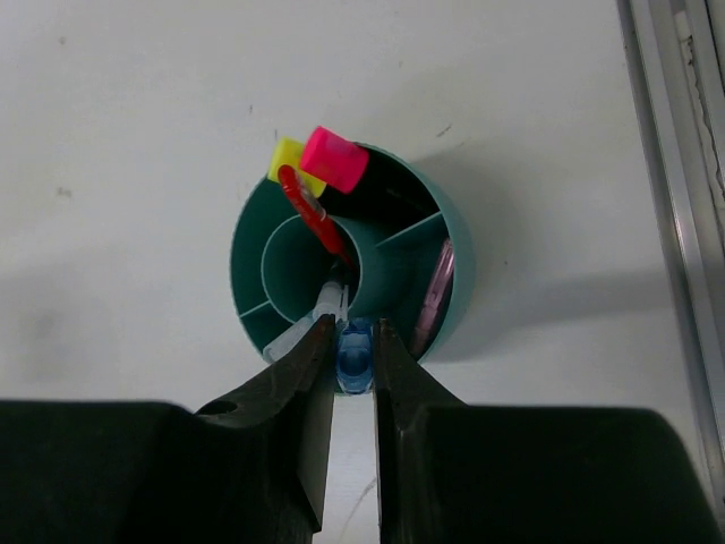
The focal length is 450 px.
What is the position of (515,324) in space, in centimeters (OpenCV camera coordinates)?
(10.0, 3.9, 31.1)

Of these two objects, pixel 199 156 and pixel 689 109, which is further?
pixel 199 156

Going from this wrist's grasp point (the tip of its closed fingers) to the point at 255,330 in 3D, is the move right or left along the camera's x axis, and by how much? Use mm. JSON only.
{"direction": "left", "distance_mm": 70}

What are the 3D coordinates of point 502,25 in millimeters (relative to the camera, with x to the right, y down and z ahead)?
(91, -171, 310)

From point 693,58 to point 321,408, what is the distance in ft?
1.126

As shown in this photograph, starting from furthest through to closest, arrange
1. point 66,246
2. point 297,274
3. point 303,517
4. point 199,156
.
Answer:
point 66,246
point 199,156
point 297,274
point 303,517

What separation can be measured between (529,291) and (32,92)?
583mm

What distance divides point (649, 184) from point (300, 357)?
0.885 feet

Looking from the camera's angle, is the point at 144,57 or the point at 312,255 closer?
the point at 312,255

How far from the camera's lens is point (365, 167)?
9.75 inches

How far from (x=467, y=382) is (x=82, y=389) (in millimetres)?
424

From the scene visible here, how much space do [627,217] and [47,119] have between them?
59.1cm

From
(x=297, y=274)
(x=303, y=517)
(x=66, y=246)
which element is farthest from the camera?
(x=66, y=246)

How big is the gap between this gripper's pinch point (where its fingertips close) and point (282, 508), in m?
0.085

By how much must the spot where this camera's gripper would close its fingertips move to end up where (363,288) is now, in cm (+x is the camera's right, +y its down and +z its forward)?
(0.1, -0.9, 8.2)

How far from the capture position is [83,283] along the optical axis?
1.577ft

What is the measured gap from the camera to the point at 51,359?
50.4 cm

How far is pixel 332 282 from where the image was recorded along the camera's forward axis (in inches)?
9.10

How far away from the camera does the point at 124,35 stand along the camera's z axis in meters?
0.451

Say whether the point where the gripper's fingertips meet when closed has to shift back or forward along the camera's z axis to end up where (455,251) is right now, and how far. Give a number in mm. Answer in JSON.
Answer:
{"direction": "forward", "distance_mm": 84}

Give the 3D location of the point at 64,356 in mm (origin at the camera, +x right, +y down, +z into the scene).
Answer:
(-347, 98, 495)

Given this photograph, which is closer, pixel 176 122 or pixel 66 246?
pixel 176 122

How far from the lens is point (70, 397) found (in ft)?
1.613

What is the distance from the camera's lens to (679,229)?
10.81 inches

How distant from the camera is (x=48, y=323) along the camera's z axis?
504mm

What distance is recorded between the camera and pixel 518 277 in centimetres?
30.9
